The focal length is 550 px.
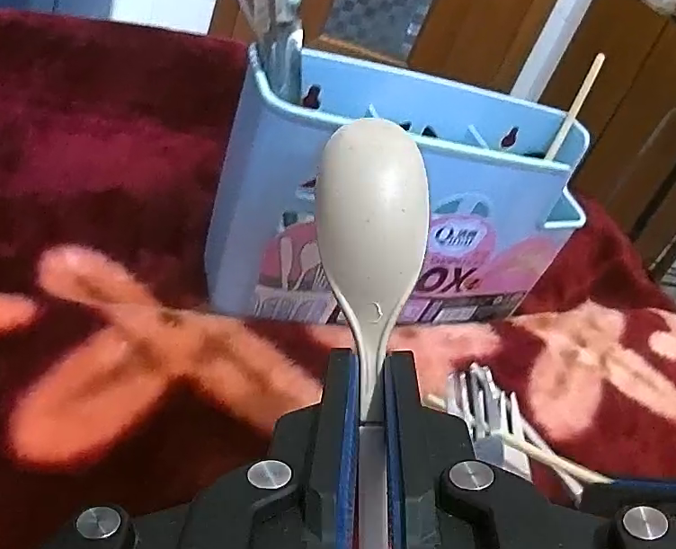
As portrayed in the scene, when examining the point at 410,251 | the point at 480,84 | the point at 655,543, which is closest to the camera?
the point at 655,543

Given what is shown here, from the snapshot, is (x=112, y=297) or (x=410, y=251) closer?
(x=410, y=251)

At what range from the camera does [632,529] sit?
0.211 feet

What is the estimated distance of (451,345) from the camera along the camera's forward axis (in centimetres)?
28.7

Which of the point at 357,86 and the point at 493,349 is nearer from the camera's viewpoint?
the point at 357,86

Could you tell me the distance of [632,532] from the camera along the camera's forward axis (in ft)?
0.210

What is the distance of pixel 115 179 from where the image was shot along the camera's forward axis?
0.293 m

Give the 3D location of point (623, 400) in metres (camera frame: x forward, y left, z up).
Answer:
(0.294, -0.168, -0.079)

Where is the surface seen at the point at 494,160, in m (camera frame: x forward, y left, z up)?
(0.221, -0.065, 0.047)

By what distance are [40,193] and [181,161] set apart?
3.62 inches

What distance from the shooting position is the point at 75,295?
0.817 ft

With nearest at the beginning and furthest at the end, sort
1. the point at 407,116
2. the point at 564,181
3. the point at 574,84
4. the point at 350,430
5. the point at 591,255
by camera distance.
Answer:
the point at 350,430, the point at 564,181, the point at 407,116, the point at 591,255, the point at 574,84

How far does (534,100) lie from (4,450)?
1.592 m

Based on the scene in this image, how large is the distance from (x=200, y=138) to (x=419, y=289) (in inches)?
7.11

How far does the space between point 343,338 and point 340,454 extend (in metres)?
0.182

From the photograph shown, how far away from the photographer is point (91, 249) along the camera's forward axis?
0.877 feet

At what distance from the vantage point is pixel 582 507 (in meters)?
0.196

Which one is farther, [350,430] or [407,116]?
[407,116]

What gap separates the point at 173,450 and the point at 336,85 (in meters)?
0.174

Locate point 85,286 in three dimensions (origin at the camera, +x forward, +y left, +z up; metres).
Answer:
(0.256, 0.125, -0.008)

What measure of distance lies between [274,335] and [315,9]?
1.323 m

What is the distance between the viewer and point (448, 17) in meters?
1.355

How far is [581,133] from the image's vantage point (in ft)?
0.951
